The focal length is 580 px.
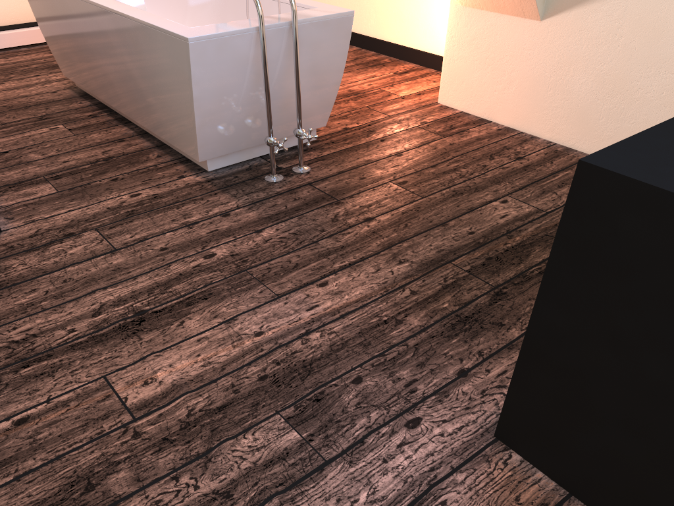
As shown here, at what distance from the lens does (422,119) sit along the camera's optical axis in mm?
3343

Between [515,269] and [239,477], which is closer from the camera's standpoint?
[239,477]

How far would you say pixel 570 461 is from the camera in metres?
1.31

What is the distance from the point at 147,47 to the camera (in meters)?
2.47

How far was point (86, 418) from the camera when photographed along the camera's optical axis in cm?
154

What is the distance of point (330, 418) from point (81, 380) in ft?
2.36

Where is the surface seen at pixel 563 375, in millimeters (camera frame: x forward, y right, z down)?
(1208, 468, 205)

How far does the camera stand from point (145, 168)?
2.79m

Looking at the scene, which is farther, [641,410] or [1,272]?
[1,272]

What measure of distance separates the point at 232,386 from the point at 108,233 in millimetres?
1017

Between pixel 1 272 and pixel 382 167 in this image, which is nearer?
pixel 1 272

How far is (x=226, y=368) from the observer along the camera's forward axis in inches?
66.5

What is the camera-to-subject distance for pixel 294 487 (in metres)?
1.38

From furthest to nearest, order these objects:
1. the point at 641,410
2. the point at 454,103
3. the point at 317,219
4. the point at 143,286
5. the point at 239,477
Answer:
the point at 454,103 > the point at 317,219 > the point at 143,286 > the point at 239,477 > the point at 641,410

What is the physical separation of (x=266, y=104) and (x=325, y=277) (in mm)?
879

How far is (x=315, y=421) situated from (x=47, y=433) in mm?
692

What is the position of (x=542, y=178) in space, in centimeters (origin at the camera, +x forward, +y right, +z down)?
(271, 95, -46)

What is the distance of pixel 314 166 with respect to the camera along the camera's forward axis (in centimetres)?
282

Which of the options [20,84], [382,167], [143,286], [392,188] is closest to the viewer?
[143,286]

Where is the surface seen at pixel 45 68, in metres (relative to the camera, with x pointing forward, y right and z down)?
(4.18, -2.09, -1.48)

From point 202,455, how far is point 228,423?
0.11 meters

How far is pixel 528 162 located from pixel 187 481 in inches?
87.3

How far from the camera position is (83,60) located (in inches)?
127
